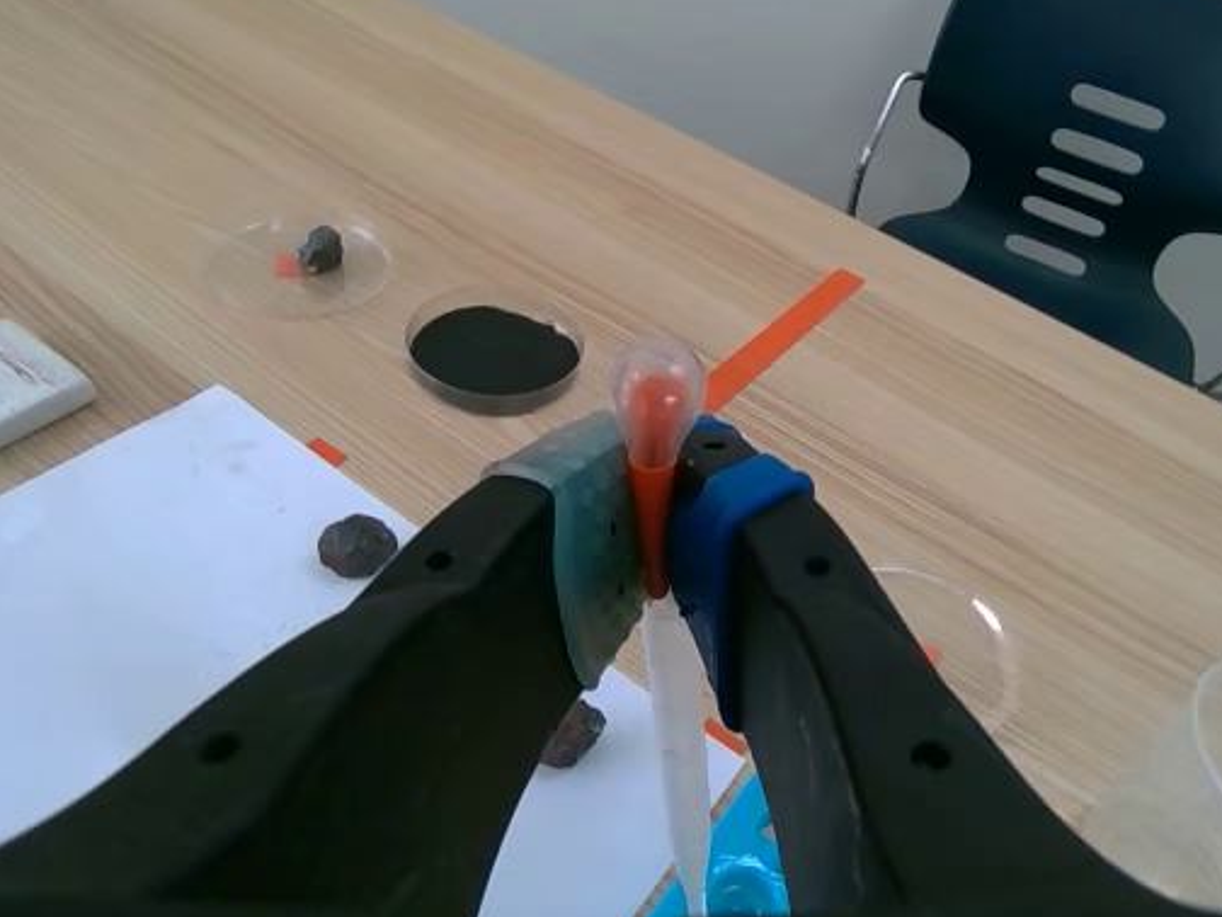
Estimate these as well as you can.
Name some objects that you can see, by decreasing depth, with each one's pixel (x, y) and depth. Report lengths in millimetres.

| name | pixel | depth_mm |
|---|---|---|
| petri dish | [253, 268] | 505 |
| dark rock | [321, 251] | 503 |
| petri dish | [493, 350] | 489 |
| black powder | [474, 350] | 486 |
| petri dish | [954, 624] | 420 |
| dark rock | [352, 547] | 371 |
| dark rock | [583, 724] | 336 |

